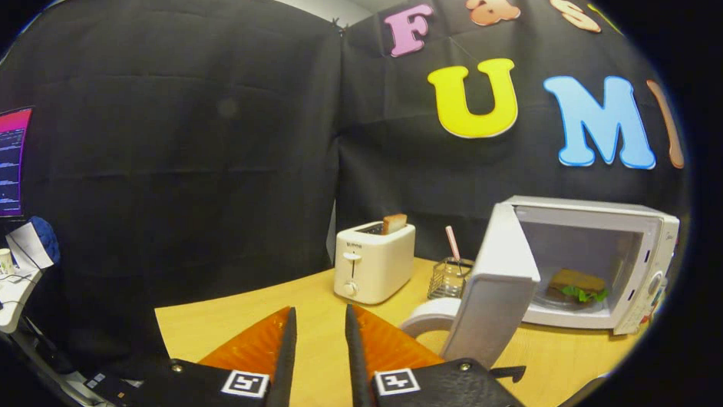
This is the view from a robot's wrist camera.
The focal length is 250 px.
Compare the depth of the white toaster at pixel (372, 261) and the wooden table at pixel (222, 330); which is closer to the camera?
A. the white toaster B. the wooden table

B

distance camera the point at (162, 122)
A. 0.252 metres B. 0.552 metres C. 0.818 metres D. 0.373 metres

B

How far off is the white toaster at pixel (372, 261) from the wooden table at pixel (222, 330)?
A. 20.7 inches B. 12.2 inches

B

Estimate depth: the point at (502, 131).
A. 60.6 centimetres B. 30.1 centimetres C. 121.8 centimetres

A

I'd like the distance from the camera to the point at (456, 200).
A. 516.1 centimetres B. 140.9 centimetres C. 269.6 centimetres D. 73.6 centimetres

D

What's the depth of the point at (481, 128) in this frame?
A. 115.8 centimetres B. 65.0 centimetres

B

